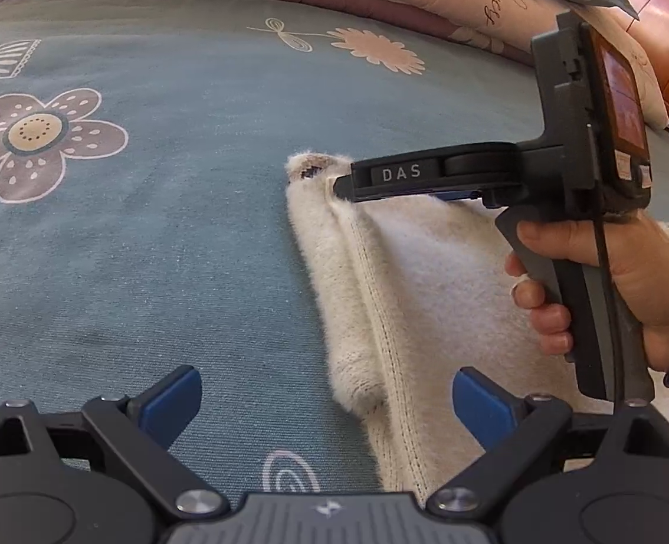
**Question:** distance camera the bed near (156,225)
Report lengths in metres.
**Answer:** 0.271 m.

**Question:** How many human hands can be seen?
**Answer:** Just one

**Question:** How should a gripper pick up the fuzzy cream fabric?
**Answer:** Gently pinch a folded edge

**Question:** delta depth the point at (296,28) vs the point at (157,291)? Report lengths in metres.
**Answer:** 0.326 m.

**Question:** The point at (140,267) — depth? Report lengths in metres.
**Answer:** 0.246 m.

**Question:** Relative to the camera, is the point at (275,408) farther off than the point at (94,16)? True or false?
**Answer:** False.

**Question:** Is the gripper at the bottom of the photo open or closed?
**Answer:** The gripper is open, with a wide gap between its two jaws.

